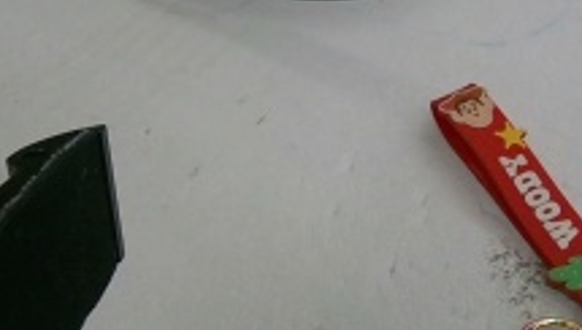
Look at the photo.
which farther the spot at 20,244 vs the red Woody strap at 542,223	The red Woody strap at 542,223.
depth order the spot at 521,33 vs the spot at 150,1 - farther	The spot at 150,1.
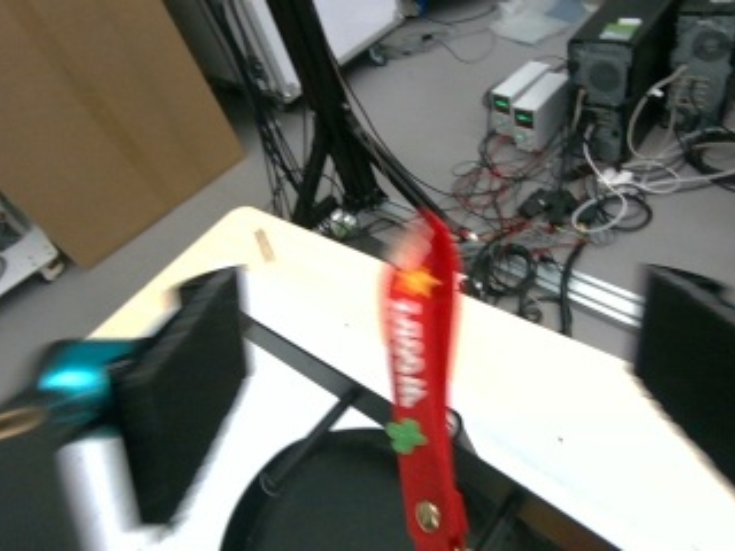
which farther the spot at 230,428 vs the spot at 607,191	The spot at 607,191.
depth order the spot at 285,389 vs the spot at 531,159 - farther	The spot at 531,159.
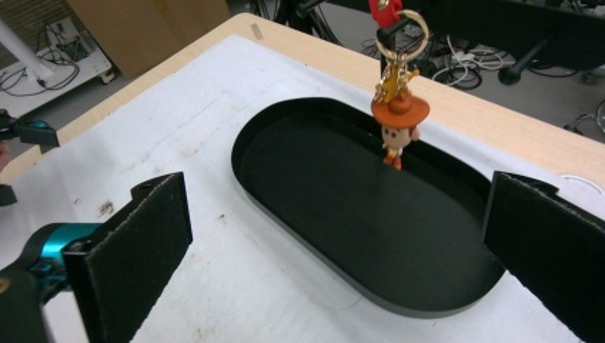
which farther the spot at 320,277 vs the spot at 99,93	The spot at 99,93.
depth order the spot at 470,310 vs the tray at 334,235 - farther	The tray at 334,235.
